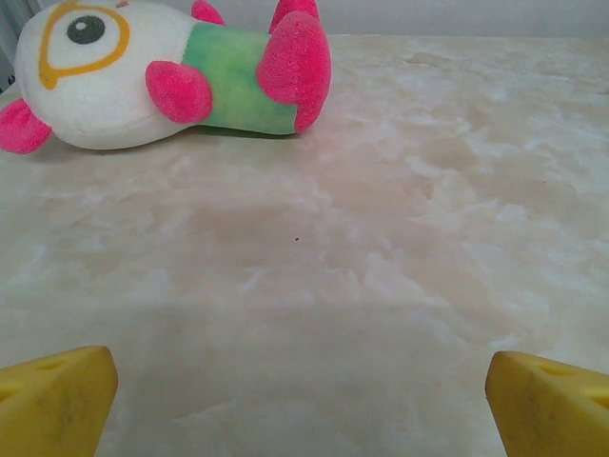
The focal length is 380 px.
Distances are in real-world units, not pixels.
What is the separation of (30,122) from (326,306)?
0.195 meters

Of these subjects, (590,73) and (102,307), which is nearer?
(102,307)

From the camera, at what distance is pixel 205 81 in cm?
21.2

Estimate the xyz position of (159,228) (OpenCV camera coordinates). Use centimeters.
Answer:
(-7.7, -0.1, 20.8)

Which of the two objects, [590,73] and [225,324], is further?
[590,73]

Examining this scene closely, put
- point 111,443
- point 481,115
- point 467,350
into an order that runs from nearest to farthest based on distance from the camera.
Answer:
point 111,443, point 467,350, point 481,115

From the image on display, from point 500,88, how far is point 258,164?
0.728ft

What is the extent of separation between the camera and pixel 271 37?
19.5 cm

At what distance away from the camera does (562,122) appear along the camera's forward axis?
278 mm

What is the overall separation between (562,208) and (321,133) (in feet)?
0.521

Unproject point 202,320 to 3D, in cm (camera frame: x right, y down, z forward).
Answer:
(-4.4, 4.1, 17.1)

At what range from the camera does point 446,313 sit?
0.173 metres

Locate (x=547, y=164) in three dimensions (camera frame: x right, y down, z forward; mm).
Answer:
(165, -45, 245)

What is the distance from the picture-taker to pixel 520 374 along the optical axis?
8.2 cm

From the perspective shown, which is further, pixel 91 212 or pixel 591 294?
pixel 91 212

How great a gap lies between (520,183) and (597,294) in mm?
81

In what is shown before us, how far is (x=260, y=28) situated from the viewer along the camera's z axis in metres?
0.399

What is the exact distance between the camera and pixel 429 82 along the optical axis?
318 mm

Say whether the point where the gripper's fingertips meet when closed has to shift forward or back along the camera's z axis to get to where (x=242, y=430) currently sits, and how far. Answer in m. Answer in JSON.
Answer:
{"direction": "forward", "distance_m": 0.047}

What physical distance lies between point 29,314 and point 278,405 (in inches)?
4.90

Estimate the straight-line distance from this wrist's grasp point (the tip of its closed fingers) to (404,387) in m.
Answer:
0.077

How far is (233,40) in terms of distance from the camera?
0.219 m

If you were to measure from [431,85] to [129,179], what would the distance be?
251 mm

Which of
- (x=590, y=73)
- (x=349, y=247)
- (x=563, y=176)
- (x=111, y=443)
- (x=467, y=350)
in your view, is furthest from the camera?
(x=590, y=73)

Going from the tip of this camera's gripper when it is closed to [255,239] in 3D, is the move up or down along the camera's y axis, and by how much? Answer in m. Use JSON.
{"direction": "up", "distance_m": 0.030}

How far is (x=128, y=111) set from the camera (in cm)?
20.6

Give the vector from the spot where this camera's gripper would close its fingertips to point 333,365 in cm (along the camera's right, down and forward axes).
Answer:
(1.4, 2.2, 6.3)
